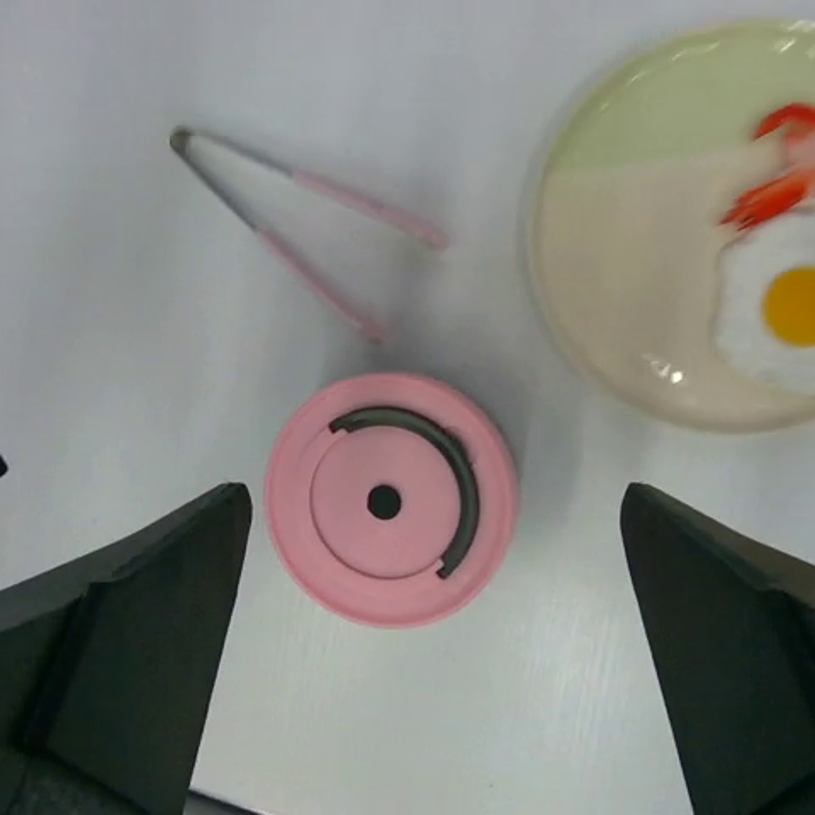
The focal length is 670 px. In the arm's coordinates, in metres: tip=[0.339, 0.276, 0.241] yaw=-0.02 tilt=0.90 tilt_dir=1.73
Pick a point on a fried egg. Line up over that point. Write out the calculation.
Fried egg: pixel (803, 306)
Spot straight below the gripper: (511, 461)
Error right in the picture ~ 0.141 m
Error up in the picture ~ 0.075 m
Picture right, in the arm's axes = (cos(yaw), sin(yaw)) = (cos(-0.02), sin(-0.02)) = (1.000, -0.020)
Picture up, in the arm's axes = (-sin(yaw), cos(yaw)) = (0.020, 1.000)
Move = error right * picture right + error up * picture up = 0.141 * (1.000, -0.020) + 0.075 * (0.020, 1.000) = (0.142, 0.072) m
New position = tip + move = (0.339, 0.276) + (0.142, 0.072) = (0.481, 0.348) m
Length of the move = sqrt(0.142**2 + 0.072**2) = 0.159 m
Already lined up (within 0.02 m)? 0.159 >= 0.02, so no
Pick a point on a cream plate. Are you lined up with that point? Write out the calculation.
Cream plate: pixel (639, 306)
Spot straight below the gripper: (511, 461)
Error right in the picture ~ 0.061 m
Error up in the picture ~ 0.078 m
Picture right, in the arm's axes = (cos(yaw), sin(yaw)) = (cos(-0.02), sin(-0.02)) = (1.000, -0.020)
Picture up, in the arm's axes = (-sin(yaw), cos(yaw)) = (0.020, 1.000)
Move = error right * picture right + error up * picture up = 0.061 * (1.000, -0.020) + 0.078 * (0.020, 1.000) = (0.063, 0.077) m
New position = tip + move = (0.339, 0.276) + (0.063, 0.077) = (0.402, 0.353) m
Length of the move = sqrt(0.063**2 + 0.077**2) = 0.099 m
Lined up (within 0.02 m)? 0.099 >= 0.02, so no
